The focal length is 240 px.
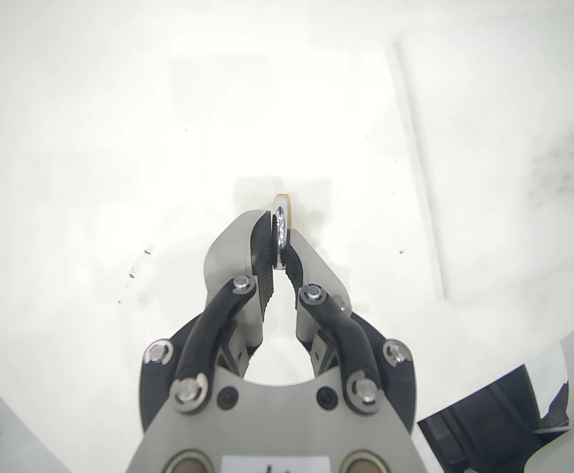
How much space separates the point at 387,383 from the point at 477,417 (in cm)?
86.9

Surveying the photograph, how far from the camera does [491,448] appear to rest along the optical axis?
60.6 centimetres

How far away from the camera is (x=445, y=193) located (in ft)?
0.56

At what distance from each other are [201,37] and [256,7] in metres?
0.04

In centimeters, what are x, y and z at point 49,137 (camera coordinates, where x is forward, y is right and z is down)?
(15.4, -17.0, -7.1)

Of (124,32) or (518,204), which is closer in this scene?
(124,32)

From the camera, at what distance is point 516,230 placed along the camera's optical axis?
179mm

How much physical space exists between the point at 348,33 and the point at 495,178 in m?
0.15

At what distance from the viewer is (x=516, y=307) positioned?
0.637 ft

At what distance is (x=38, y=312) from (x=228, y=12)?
27.1cm

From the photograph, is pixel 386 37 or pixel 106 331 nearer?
pixel 386 37

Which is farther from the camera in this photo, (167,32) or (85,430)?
(85,430)

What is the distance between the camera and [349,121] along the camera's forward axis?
0.16m

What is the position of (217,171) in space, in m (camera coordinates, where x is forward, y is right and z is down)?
(0.164, -0.048, -0.046)

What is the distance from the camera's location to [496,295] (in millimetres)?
191

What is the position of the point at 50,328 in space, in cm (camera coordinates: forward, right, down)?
(18.2, -19.8, 7.7)

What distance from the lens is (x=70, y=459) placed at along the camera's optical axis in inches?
8.42

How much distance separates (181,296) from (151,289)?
2.3 centimetres

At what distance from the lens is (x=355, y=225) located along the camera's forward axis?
0.575 feet

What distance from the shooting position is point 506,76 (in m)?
0.16

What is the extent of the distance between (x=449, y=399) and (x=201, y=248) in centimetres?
26.0
